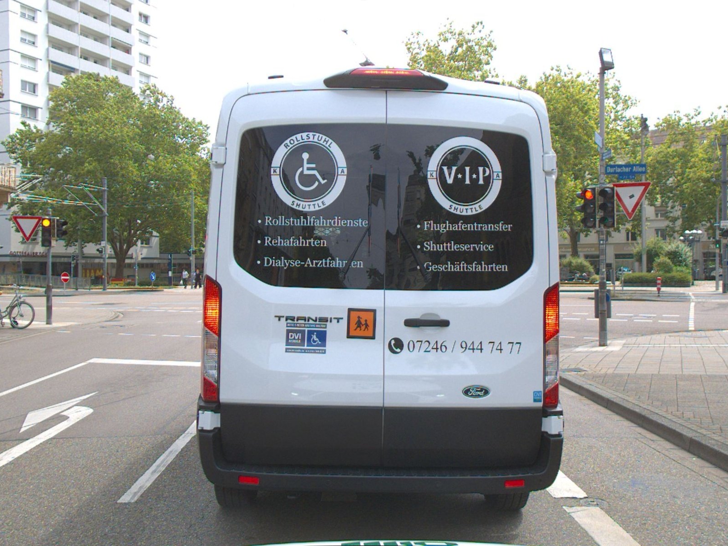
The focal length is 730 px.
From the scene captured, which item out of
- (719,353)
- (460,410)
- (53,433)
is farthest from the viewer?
(719,353)

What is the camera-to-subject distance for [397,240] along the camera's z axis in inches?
151

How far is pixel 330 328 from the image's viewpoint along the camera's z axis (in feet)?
12.3

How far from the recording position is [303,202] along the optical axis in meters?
3.85

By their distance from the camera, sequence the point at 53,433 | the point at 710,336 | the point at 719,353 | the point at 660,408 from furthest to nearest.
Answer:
the point at 710,336 > the point at 719,353 > the point at 660,408 > the point at 53,433

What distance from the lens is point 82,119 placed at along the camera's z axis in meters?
74.7

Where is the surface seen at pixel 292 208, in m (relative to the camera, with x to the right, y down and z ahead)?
(-0.37, -0.32, 3.82)

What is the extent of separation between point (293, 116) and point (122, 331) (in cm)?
1695

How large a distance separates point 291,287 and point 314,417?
646mm

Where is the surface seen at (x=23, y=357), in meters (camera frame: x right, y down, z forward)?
(-6.51, 1.54, 14.04)

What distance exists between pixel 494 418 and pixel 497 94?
1.62 metres

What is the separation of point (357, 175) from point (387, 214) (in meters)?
0.26

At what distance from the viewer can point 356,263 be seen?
12.3 feet

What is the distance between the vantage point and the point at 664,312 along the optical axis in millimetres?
23248

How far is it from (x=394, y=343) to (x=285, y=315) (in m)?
0.58

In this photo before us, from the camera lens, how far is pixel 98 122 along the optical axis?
2849 inches

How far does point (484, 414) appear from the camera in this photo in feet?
12.1

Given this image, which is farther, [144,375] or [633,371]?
[144,375]

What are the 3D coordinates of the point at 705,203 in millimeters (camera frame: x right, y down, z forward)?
(35847, -6956, 77179)

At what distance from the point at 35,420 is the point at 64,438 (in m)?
1.15

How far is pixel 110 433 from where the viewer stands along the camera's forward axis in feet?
22.9

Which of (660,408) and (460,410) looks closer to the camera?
(460,410)
